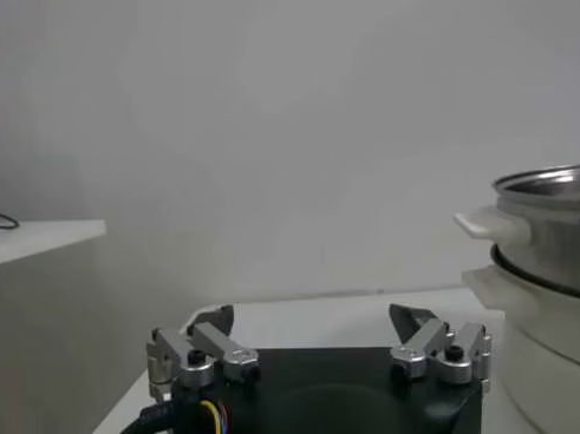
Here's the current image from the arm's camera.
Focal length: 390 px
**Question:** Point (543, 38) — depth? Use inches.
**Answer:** 24.2 inches.

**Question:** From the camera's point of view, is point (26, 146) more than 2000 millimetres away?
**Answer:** Nope.

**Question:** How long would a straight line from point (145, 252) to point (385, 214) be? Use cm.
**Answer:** 47.6 centimetres.

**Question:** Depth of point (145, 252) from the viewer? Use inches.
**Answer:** 30.8 inches.

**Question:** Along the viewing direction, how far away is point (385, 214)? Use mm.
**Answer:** 704 millimetres.

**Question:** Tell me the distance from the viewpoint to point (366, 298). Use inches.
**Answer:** 27.7 inches.

